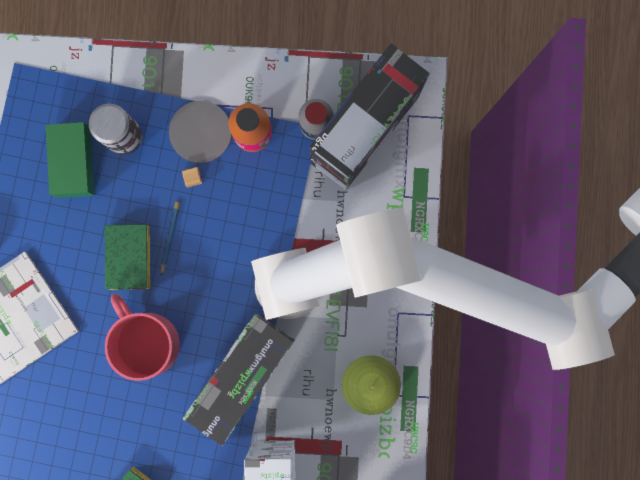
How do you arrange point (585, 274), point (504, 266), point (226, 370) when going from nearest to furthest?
point (226, 370) < point (504, 266) < point (585, 274)

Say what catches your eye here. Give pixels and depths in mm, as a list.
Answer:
- block [69, 160]: 1731 mm
- sponge [127, 257]: 1746 mm

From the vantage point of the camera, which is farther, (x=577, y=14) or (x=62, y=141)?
(x=577, y=14)

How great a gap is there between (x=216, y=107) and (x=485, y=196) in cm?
68.8

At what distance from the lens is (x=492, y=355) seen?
2087mm

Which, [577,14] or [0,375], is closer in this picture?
[0,375]

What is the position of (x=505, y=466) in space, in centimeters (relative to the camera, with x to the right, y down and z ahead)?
(27.7, 33.8, 187.9)

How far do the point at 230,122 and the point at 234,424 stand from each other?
403mm

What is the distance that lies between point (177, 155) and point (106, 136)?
15.5 centimetres

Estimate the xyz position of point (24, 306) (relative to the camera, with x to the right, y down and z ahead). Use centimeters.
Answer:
(-41.4, 9.3, 176.3)

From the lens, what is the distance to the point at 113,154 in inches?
70.34

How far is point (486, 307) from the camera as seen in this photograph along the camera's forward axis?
133.0 centimetres

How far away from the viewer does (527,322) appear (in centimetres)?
135.7

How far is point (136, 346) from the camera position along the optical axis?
1.769m

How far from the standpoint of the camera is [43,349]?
176.0 cm

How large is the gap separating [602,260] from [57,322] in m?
1.252

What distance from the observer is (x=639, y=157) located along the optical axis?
8.496 ft

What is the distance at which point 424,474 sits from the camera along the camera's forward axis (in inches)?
69.50
